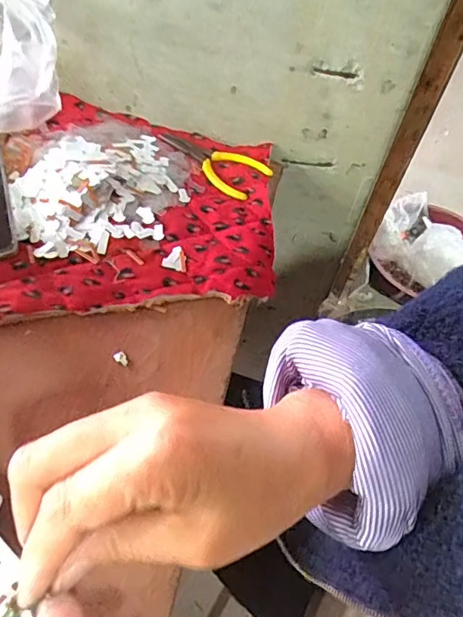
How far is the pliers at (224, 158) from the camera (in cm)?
50.2
